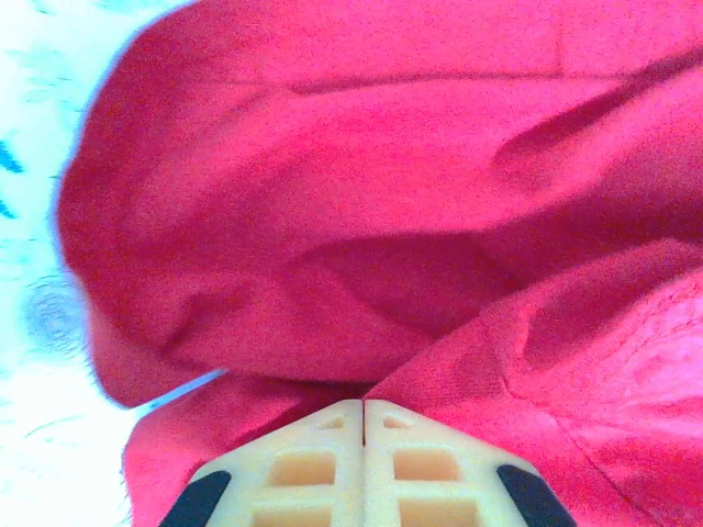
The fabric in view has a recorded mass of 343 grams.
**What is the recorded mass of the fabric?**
The recorded mass of the fabric is 343 grams.

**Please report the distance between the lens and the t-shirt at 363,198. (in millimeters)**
141

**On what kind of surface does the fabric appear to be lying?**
A pale surface with bluish markings

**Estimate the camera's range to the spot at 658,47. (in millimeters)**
130

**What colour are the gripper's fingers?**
The gripper's fingers are cream-coloured with dark parts at their outer sides.

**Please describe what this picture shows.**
The picture shows a robotic gripper with its two fingers together over a crumpled piece of pinkish-red fabric, with a bright, pale area on the left.

